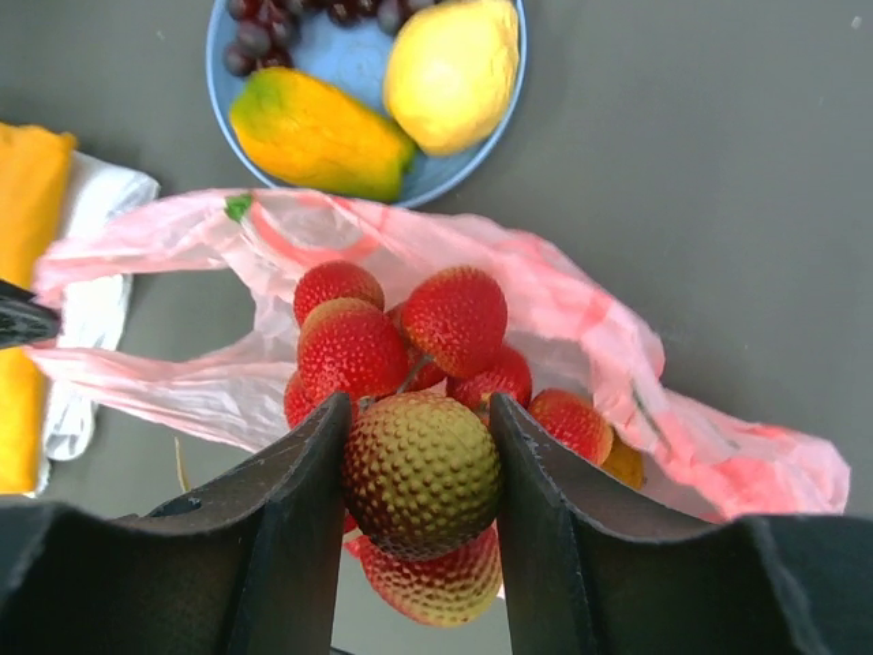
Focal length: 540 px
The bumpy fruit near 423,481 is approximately 3.5 centimeters in width.
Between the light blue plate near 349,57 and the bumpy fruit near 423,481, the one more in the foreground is the bumpy fruit.
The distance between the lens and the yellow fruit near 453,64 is 27.1 centimeters.
